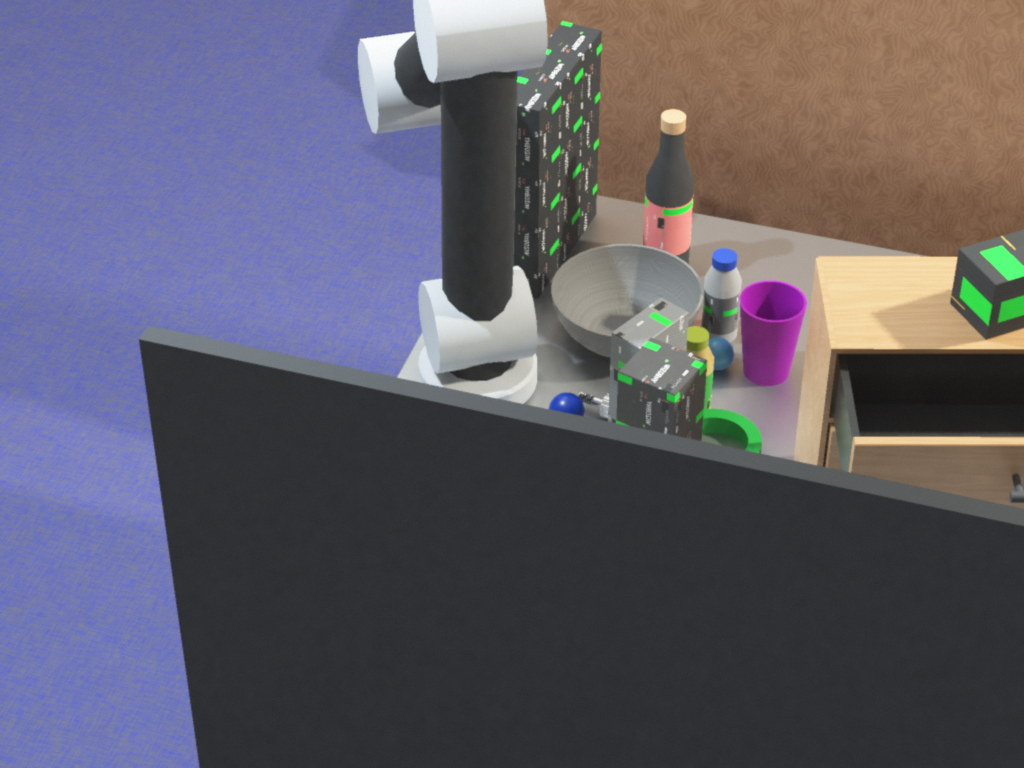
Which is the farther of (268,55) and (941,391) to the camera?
(268,55)

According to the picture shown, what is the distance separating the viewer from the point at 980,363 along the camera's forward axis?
230.4cm

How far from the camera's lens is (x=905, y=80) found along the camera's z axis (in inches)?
112.88

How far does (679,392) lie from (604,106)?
30.44 inches

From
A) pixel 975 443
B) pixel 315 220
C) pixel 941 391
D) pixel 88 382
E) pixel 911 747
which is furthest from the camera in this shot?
pixel 315 220

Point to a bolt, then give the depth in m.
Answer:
[596, 402], 2.619 m

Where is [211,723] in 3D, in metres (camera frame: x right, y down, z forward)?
(-0.306, 0.346, 2.256)

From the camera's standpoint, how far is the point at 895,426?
231.5 cm

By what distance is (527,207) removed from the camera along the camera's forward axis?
2712mm

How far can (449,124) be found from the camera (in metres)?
2.381

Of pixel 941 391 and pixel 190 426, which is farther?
pixel 941 391

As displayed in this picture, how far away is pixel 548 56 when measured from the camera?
270.4 centimetres

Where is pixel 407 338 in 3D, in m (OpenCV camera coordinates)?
(-0.192, -0.084, 4.077)

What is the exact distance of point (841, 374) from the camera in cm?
227.4

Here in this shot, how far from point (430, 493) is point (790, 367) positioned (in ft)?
2.761

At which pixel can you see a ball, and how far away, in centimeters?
(721, 352), 266.5 centimeters

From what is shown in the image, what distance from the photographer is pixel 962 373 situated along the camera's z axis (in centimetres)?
231.3

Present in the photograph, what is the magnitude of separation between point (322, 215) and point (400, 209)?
15.4 cm

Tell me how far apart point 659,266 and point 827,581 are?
95.9 centimetres
